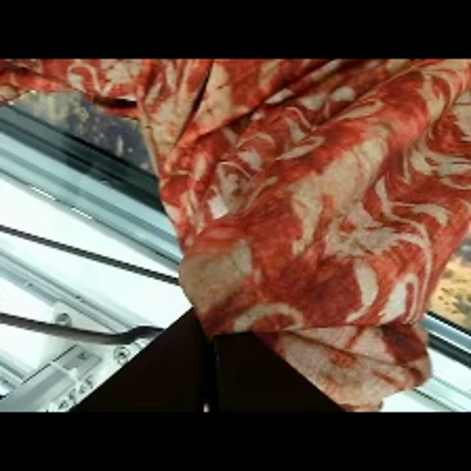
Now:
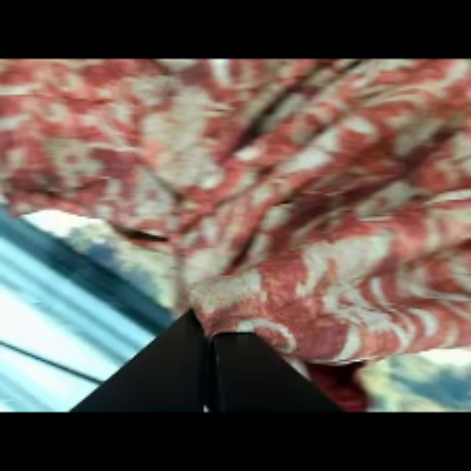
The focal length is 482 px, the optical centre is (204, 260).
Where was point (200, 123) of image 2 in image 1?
out of view
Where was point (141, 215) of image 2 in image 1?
[114, 80]
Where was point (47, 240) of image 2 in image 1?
[35, 125]
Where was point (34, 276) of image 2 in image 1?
[31, 164]
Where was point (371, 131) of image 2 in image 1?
out of view
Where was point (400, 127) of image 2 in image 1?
out of view
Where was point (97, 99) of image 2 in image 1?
out of view
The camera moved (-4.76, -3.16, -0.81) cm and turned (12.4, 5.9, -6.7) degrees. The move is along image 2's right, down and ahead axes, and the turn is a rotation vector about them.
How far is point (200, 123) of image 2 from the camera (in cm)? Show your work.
Match in image 1: out of view, so can't triangulate
Estimated depth ≈ 40.8 cm
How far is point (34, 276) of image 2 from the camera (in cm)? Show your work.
Match in image 1: (31, 164)
Lens distortion: small
Without the rotation = (31, 164) rotated by (-12.4, -5.9, 6.7) degrees = (-16, 245)
Shift in x = -16 − 34 = -50 px
Pixels from centre = -16 − 204 = -220 px
Depth = (focal length × move right − pixels from centre × move ahead) ÷ shift = (482 × (-4.76) − (-220) × (-0.81)) ÷ (-50) = (-2294.32 − 178.2) ÷ (-50) = -2472.52 ÷ (-50) = 49.5 cm
